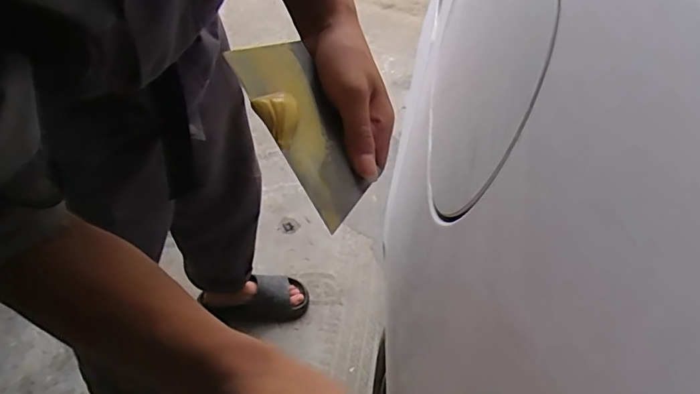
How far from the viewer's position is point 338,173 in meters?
0.33

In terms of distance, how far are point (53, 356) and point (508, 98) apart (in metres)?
1.28

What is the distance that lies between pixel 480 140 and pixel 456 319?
0.326ft

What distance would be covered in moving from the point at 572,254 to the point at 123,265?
26.6 cm

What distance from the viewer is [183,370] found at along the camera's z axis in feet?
0.83

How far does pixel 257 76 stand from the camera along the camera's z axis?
1.057 ft

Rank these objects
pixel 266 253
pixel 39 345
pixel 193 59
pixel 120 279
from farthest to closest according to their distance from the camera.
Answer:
pixel 266 253, pixel 39 345, pixel 193 59, pixel 120 279

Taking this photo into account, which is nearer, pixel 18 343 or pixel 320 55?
pixel 320 55

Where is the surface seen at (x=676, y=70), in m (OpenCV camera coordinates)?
(0.097, -0.037, 0.144)

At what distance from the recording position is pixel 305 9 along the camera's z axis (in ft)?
1.28

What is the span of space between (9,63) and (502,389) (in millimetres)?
295

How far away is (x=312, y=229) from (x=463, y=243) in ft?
4.09

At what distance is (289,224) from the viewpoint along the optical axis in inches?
59.53

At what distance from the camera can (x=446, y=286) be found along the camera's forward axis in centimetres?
26.7

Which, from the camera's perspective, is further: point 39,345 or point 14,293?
point 39,345

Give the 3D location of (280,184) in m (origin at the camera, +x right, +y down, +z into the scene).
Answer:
(-0.233, -0.042, 1.635)

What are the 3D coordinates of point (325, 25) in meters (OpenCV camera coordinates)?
(-0.018, -0.129, 0.365)

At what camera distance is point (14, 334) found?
115.3 centimetres

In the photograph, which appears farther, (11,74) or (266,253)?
(266,253)

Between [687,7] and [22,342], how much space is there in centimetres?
137.8

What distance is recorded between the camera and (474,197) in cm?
25.8

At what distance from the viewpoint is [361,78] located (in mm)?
343

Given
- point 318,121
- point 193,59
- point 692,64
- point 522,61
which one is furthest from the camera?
point 193,59
